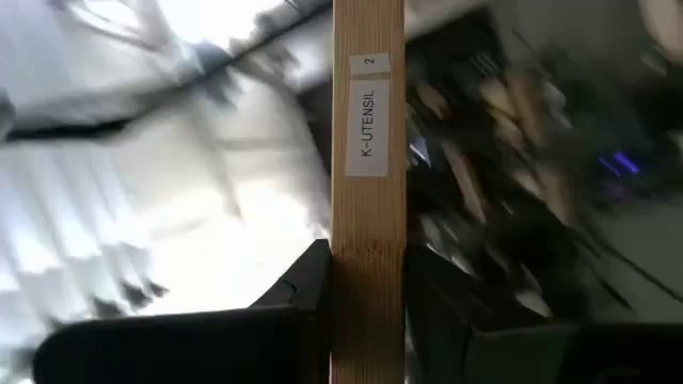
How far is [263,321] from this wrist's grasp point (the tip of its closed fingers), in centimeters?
7.5

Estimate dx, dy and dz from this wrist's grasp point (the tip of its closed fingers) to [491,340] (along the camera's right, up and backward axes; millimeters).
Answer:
(13, -4, 55)

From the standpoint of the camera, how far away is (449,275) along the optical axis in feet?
0.260

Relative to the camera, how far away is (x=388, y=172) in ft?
0.361

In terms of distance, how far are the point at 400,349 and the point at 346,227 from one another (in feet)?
0.119

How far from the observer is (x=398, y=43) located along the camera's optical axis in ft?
0.386

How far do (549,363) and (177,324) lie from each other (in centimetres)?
4.4

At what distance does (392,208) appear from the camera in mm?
105

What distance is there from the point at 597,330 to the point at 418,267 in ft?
0.169

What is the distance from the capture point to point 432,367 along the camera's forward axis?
8.0cm

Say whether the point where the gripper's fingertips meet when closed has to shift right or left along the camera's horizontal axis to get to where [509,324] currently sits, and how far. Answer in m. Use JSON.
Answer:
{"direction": "right", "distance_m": 0.018}

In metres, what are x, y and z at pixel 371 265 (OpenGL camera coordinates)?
(0.008, -0.019, -0.097)

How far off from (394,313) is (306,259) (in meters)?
0.027

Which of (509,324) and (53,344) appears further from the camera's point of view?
(509,324)

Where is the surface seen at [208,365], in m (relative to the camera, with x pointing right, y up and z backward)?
(-0.014, -0.018, -0.036)

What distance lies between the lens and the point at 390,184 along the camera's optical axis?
0.108m

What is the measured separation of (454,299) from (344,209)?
0.149 ft

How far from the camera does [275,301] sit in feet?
0.215

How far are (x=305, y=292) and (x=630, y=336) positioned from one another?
0.167 feet

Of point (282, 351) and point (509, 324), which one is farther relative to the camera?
point (509, 324)

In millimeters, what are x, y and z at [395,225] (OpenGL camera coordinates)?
(15, -9, -103)

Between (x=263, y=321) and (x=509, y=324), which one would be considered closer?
(x=263, y=321)

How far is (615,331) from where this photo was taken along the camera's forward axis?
3.6 cm

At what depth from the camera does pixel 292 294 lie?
69 mm
